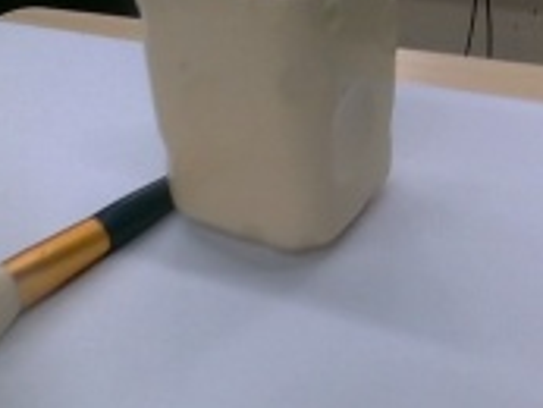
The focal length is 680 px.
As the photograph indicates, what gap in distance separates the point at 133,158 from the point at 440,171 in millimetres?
157

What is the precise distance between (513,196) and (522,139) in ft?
0.17

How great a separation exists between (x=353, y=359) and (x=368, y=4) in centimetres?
12.4

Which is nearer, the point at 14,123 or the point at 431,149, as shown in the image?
the point at 431,149

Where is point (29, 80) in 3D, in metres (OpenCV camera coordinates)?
(-0.168, -0.086, 0.467)

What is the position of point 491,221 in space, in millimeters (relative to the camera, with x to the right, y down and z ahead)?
(91, 8, 291)

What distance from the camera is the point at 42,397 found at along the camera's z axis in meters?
0.22

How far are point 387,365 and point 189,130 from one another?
11.6 centimetres

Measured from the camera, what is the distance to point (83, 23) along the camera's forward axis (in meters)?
0.64

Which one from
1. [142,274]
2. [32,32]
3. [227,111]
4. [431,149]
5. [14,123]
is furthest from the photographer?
[32,32]

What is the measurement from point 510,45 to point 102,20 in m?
1.07

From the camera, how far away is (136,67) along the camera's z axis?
1.540 ft

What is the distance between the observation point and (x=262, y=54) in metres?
0.23

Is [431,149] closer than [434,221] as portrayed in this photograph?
No

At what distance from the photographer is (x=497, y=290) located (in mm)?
254

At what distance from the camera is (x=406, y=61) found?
49.4 cm

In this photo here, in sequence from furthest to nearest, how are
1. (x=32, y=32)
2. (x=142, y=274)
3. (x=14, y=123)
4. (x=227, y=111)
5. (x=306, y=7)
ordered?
(x=32, y=32) > (x=14, y=123) > (x=142, y=274) > (x=227, y=111) > (x=306, y=7)

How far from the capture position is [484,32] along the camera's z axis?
147.7cm

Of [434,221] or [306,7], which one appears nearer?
[306,7]

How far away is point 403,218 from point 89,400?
15.1 cm

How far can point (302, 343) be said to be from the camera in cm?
23.8

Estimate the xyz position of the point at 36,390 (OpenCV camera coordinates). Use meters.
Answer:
(-0.081, 0.064, 0.227)

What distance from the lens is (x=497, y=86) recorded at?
45.0cm
